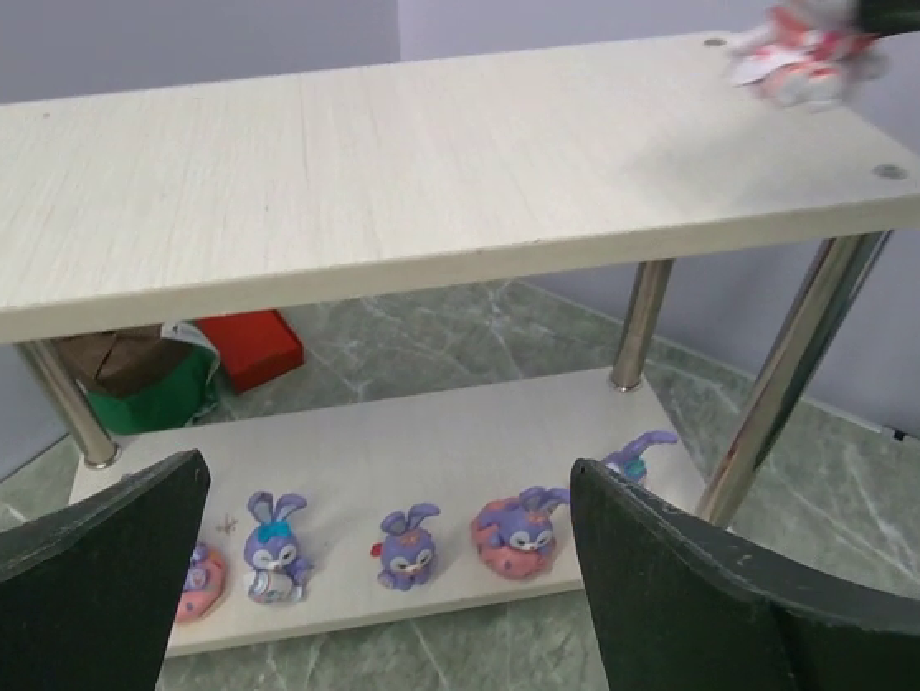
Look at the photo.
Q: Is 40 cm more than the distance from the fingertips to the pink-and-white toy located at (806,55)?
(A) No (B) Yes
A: B
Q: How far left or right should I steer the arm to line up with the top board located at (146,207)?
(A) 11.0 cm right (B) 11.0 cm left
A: B
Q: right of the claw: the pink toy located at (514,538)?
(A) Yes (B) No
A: A
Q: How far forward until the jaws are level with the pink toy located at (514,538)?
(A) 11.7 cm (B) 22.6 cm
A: A
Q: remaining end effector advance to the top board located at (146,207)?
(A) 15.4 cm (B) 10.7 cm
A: A
